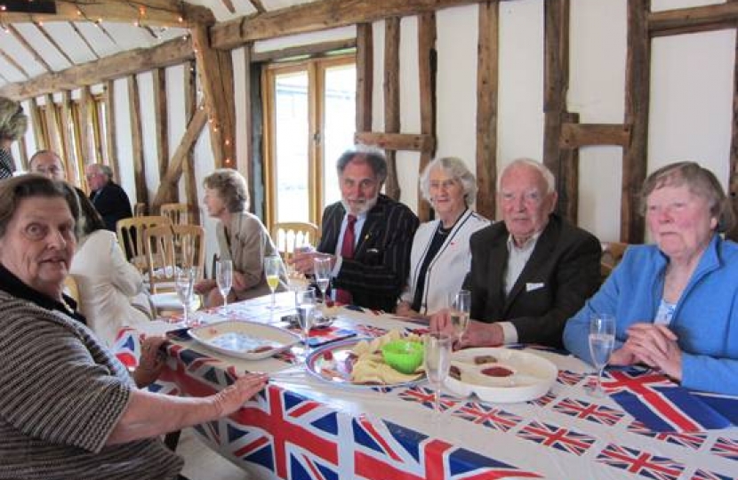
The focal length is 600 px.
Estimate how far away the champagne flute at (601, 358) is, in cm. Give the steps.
Edge pixels: (601, 314), (601, 392)
Physical size ≈ 18.8 cm
Size in the image = 392 - 314 = 78 px
Depth = focal length · physical size / size in the image = 600 · 18.8 / 78 = 144.6 cm
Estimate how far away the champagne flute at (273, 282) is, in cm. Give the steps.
Edge pixels: (272, 255), (272, 310)
Physical size ≈ 21.8 cm
Size in the image = 310 - 255 = 55 px
Depth = focal length · physical size / size in the image = 600 · 21.8 / 55 = 237.8 cm
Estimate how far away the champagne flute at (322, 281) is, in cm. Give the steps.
Edge pixels: (324, 253), (324, 303)
Physical size ≈ 19.0 cm
Size in the image = 303 - 253 = 50 px
Depth = focal length · physical size / size in the image = 600 · 19.0 / 50 = 228.0 cm
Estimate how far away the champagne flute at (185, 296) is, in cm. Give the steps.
Edge pixels: (187, 268), (185, 326)
Physical size ≈ 21.3 cm
Size in the image = √((187 - 185)² + (326 - 268)²) = 58 px
Depth = focal length · physical size / size in the image = 600 · 21.3 / 58 = 220.3 cm
